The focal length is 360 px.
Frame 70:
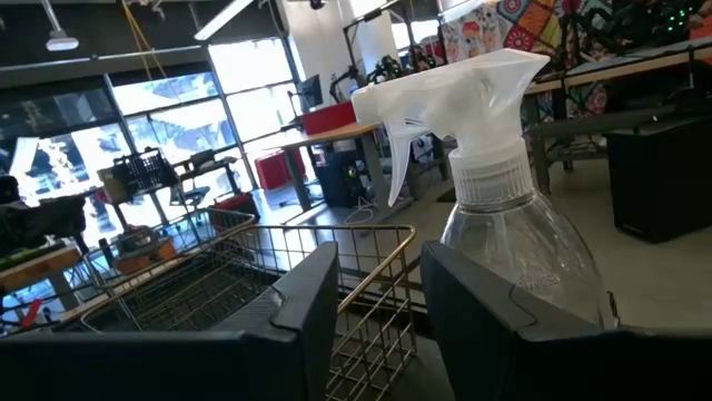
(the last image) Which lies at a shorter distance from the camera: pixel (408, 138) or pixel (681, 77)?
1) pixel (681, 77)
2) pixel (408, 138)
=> 2) pixel (408, 138)
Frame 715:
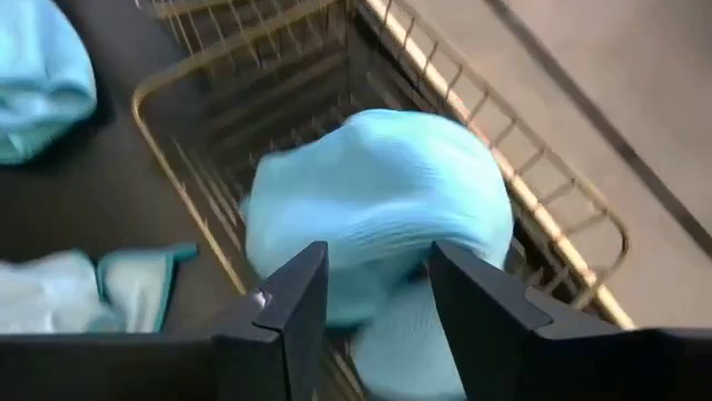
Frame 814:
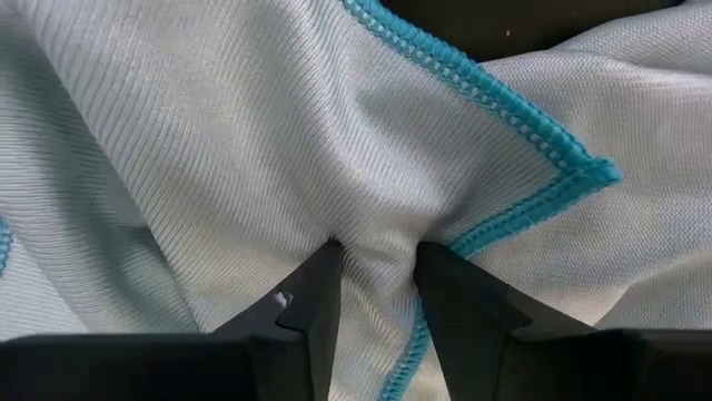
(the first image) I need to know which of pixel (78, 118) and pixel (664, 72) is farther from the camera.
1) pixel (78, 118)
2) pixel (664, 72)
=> 1) pixel (78, 118)
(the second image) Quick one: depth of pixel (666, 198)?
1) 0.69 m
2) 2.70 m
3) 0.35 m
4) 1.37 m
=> 4) 1.37 m
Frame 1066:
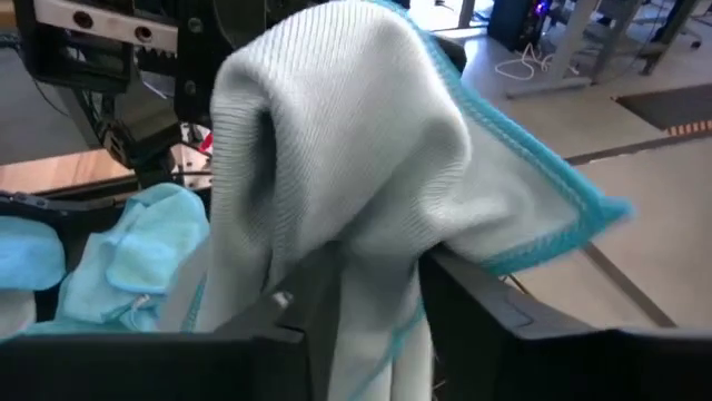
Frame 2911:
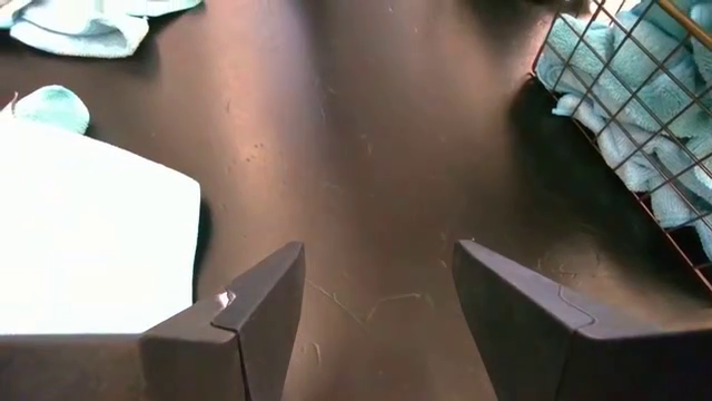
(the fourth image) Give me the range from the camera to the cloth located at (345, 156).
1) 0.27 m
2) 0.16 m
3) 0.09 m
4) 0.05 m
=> 3) 0.09 m
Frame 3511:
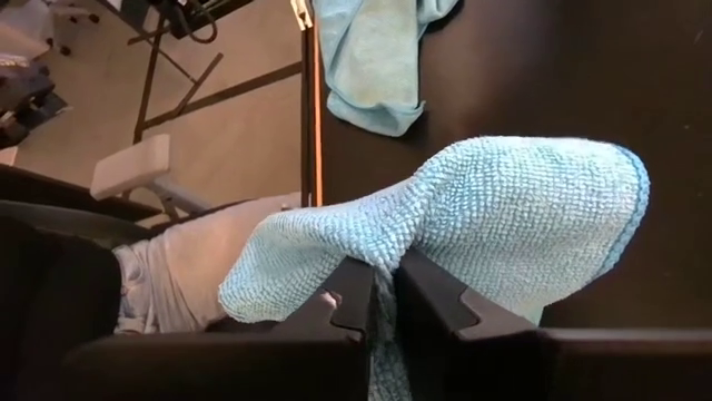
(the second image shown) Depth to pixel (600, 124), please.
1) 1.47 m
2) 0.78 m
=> 1) 1.47 m
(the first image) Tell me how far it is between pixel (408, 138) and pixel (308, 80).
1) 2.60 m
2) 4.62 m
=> 2) 4.62 m
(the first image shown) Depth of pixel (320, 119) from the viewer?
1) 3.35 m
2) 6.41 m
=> 1) 3.35 m
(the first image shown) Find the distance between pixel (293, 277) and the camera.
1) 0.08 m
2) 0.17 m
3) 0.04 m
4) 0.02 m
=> 1) 0.08 m
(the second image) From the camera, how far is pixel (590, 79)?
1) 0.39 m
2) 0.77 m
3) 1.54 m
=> 3) 1.54 m
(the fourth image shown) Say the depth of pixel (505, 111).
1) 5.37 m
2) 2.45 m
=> 2) 2.45 m
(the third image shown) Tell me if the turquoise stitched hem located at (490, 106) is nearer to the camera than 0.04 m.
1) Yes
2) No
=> 2) No
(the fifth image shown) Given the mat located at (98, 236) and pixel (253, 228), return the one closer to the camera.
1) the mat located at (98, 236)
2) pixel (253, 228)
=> 1) the mat located at (98, 236)
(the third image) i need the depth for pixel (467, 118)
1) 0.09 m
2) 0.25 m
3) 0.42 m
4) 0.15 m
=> 1) 0.09 m
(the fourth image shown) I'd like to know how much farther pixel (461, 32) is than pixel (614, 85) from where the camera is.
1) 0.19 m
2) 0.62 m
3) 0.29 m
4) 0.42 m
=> 2) 0.62 m
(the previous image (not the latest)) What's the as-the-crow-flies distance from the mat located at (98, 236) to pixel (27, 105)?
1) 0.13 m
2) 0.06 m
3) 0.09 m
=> 1) 0.13 m
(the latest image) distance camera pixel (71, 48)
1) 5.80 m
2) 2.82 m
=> 2) 2.82 m
